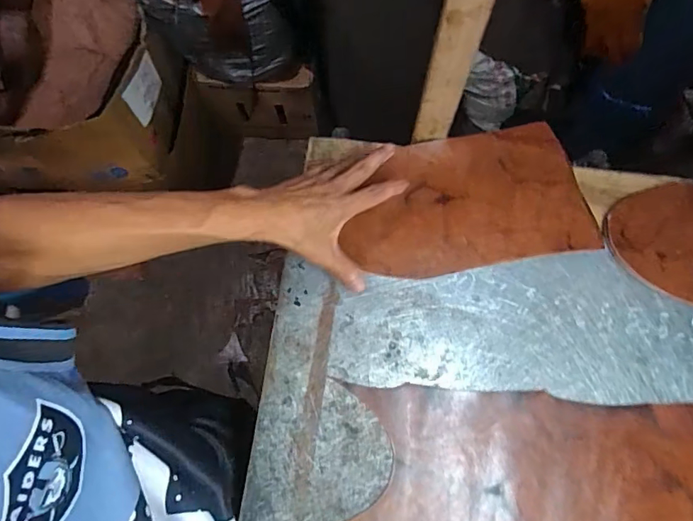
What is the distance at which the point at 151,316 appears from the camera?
4.618ft

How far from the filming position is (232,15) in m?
1.13

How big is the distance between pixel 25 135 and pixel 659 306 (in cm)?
119.9

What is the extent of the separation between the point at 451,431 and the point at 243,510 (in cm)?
21.4

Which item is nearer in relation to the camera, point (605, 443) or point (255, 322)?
point (605, 443)

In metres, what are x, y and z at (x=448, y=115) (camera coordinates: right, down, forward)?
(0.112, -0.158, 0.512)

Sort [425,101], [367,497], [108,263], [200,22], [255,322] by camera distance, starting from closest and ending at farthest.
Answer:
[108,263] < [367,497] < [425,101] < [200,22] < [255,322]

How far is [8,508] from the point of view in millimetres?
202

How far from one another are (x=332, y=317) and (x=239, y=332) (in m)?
0.96

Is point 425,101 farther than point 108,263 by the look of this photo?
Yes

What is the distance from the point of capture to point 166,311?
4.644 ft

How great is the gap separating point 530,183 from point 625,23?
78.6 centimetres

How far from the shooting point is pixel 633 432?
1.549ft

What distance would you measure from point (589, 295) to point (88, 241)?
494 mm

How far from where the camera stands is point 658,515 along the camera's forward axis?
0.45 metres

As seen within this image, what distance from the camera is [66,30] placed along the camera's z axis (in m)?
1.19

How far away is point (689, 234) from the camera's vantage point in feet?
1.74

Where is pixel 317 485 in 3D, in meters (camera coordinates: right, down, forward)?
(-0.027, 0.216, 0.452)

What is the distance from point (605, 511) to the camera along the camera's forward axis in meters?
0.45

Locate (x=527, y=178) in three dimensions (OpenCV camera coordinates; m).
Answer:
(0.211, -0.095, 0.545)

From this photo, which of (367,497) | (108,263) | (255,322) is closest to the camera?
(108,263)

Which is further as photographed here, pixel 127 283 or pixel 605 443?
pixel 127 283

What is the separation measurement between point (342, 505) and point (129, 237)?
1.024ft
